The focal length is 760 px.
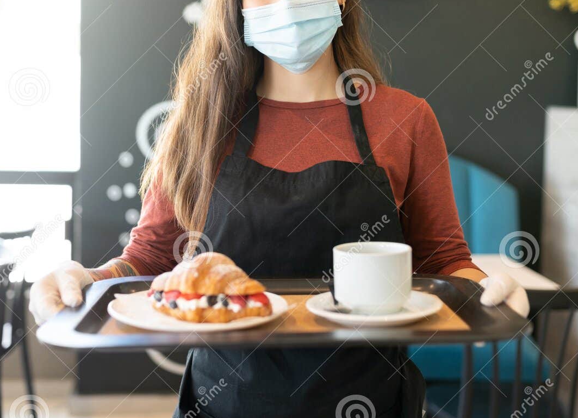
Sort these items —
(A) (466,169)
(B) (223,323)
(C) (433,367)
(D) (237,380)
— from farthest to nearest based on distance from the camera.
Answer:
(A) (466,169) > (C) (433,367) > (D) (237,380) > (B) (223,323)

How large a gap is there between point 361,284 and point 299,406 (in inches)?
15.2

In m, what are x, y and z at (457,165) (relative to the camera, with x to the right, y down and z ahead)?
(0.76, -0.20, 3.46)

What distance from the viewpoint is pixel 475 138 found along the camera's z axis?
361 cm

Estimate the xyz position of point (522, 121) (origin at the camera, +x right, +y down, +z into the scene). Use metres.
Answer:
(1.11, -0.42, 3.61)

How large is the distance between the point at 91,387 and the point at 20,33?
5.70 ft

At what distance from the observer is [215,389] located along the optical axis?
137cm

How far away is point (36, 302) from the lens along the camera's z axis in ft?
3.45

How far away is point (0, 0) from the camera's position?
11.9ft

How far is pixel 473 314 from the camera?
1024 mm

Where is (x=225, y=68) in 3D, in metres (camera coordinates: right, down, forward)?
(-0.12, -0.28, 1.49)

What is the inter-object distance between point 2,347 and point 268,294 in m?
2.09

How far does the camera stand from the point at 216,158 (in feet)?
4.70

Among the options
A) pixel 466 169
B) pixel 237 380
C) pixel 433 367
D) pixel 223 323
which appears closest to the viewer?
pixel 223 323

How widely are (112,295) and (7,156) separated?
2.88 metres

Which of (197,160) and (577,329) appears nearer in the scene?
(197,160)

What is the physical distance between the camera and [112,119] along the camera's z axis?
11.4 ft

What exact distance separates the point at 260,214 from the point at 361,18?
1.83 feet

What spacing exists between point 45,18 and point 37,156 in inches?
26.9

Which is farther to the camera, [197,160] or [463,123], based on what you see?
[463,123]

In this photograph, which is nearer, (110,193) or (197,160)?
(197,160)

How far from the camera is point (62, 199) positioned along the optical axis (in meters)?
3.79

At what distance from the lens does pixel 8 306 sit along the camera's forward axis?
3.43 meters
